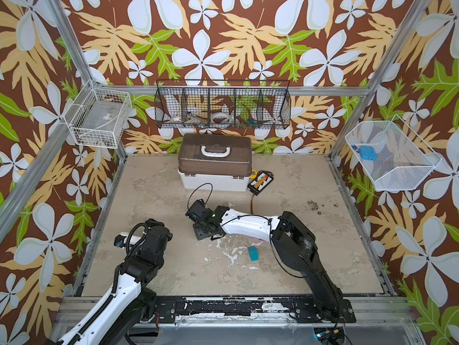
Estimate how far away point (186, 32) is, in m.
0.787
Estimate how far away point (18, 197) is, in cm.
56.3
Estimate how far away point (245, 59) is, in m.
0.862
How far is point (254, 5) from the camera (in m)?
0.726
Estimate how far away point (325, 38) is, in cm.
80.9
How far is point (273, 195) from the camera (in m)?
1.069
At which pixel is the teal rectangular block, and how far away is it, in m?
(253, 252), 0.878 m
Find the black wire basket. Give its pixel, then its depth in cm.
(184, 103), 98.0 cm
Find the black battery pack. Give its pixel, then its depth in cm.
(264, 178), 110.7 cm
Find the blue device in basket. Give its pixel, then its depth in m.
(367, 153), 0.874 m
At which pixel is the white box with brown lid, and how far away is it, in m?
(206, 162), 0.908 m
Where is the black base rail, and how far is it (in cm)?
(279, 309), 76.6 cm
